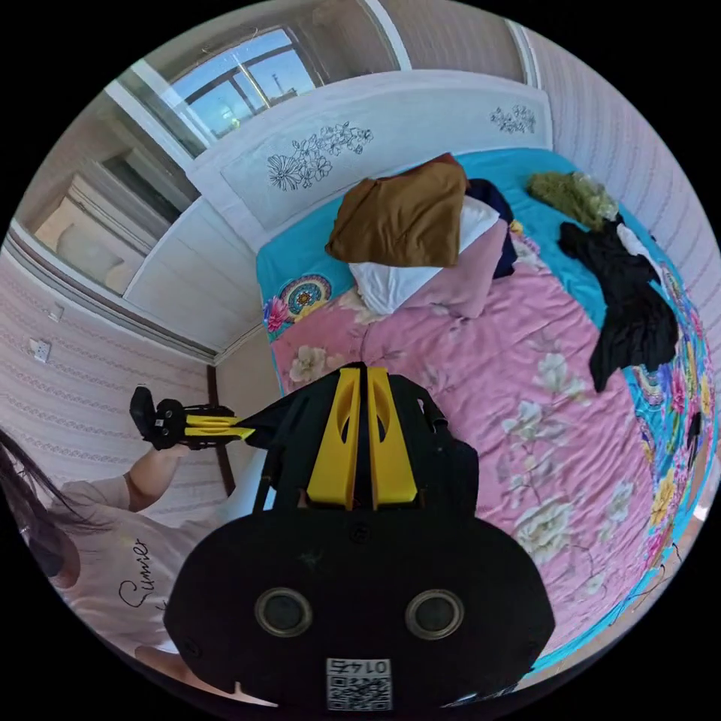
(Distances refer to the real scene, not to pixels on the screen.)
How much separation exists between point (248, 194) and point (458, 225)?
82.2 cm

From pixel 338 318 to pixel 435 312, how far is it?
0.869 feet

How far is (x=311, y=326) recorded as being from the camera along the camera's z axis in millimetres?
603

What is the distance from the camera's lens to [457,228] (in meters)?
0.30

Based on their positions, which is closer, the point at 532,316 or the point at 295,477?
the point at 295,477

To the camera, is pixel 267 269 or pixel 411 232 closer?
pixel 411 232

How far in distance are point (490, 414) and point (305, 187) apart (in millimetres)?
1016

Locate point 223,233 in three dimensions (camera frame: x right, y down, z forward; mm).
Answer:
(-688, -679, 793)

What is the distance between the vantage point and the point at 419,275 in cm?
40.9

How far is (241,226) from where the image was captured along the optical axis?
70.1 cm

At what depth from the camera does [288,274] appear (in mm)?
709

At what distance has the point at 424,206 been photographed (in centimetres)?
30.8

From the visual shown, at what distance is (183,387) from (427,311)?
1.71 meters

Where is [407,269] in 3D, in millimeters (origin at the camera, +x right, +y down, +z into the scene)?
(101, -210, 414)

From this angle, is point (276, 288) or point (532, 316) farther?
point (276, 288)

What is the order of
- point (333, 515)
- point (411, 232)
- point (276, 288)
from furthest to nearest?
point (276, 288) > point (411, 232) > point (333, 515)

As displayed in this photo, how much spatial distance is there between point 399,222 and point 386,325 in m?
0.26

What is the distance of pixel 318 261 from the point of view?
0.68 metres

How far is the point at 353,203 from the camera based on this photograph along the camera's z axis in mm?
384

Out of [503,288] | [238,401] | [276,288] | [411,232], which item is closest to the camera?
[411,232]

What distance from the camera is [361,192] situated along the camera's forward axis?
365 millimetres

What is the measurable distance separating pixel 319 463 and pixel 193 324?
1.69 m

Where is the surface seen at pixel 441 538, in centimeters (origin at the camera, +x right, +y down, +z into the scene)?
(2.1, 4.4, 4.1)
